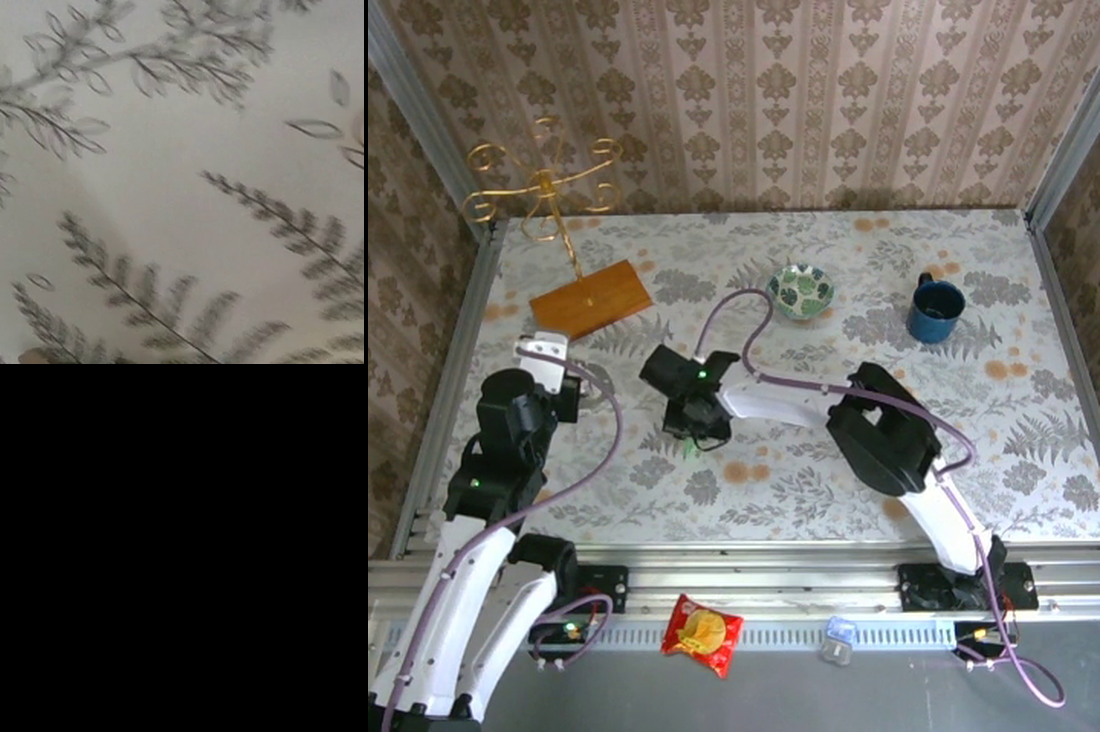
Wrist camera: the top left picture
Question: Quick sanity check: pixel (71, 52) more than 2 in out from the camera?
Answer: Yes.

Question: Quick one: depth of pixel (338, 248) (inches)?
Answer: About 3.3 in from the camera.

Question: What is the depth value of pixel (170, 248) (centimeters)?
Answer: It's about 9.4 cm away.

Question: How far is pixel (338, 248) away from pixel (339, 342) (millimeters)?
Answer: I get 17 mm.

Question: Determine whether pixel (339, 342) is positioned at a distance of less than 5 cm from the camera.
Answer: No.

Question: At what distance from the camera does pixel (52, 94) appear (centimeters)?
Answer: Depth: 9.4 cm.

